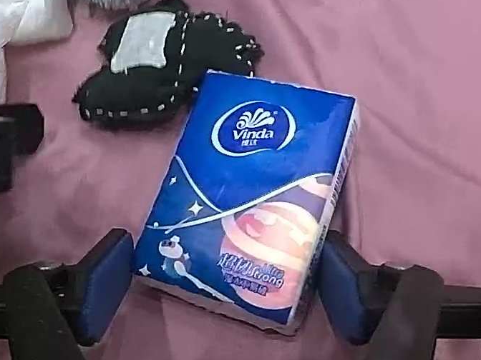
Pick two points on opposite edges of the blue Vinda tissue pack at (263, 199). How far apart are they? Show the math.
Physical size: about 4.7 cm
Opposite edges: (167, 170), (332, 221)
Size in the image = sqrt((332 - 167)^2 + (221 - 170)^2) = 173 px
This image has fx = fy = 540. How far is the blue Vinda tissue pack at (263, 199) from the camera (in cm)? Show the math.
Depth = focal length * physical size / size in the image = 540 * 4.7 / 173 = 14.7 cm
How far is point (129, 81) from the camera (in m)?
0.187
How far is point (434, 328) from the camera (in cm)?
7.3
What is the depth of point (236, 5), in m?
0.213
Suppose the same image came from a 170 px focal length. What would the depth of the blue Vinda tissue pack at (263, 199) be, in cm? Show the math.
Depth = focal length * physical size / size in the image = 170 * 4.7 / 173 = 4.6 cm
